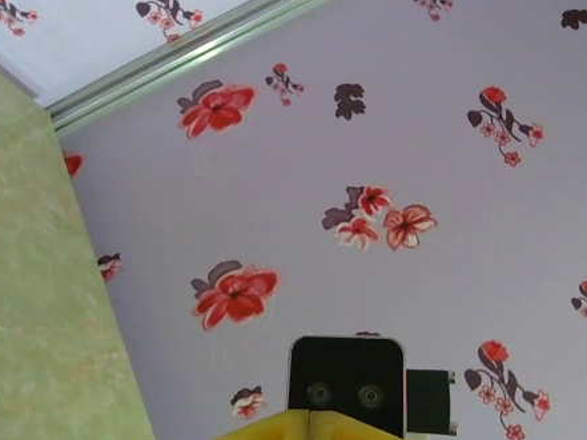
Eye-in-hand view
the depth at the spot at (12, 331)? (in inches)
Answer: 17.2
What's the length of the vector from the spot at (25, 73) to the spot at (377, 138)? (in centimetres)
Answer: 48.3
